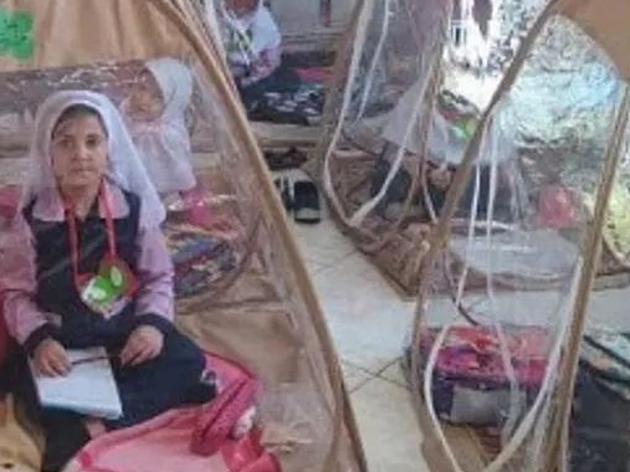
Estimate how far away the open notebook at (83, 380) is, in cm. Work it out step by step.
Opposite edges: (34, 383), (117, 383)
True size ≈ 13.6 cm
Size in the image = 117 - 34 = 83 px
Focal length ≈ 1220 px
Distance from the camera = focal length * true size / size in the image = 1220 * 13.6 / 83 = 199.9 cm
